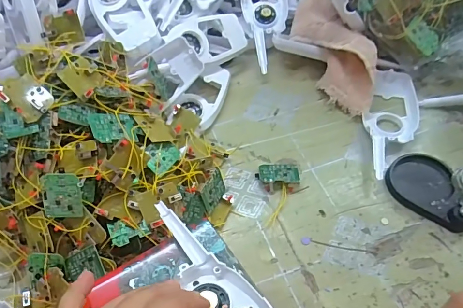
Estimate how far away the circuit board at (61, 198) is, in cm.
33.9
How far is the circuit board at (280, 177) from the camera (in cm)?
41.2
